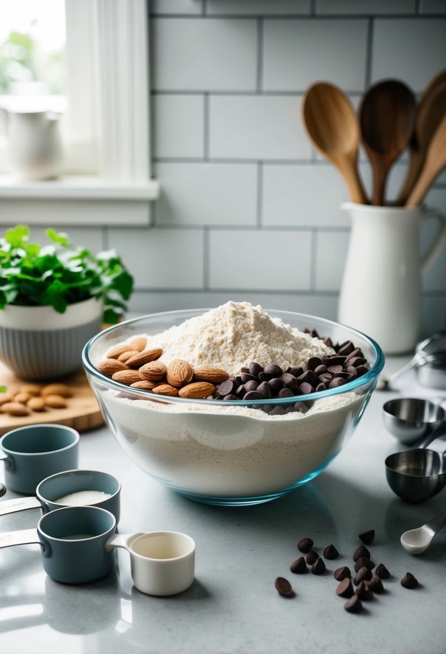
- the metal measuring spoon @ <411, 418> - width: 2.3 inches
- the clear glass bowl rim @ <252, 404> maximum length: 9.0 inches
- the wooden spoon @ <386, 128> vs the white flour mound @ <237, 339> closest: the white flour mound
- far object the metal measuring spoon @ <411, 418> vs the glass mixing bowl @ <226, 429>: the metal measuring spoon
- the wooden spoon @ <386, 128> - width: 2.3 inches
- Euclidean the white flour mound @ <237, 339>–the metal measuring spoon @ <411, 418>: 9.5 inches
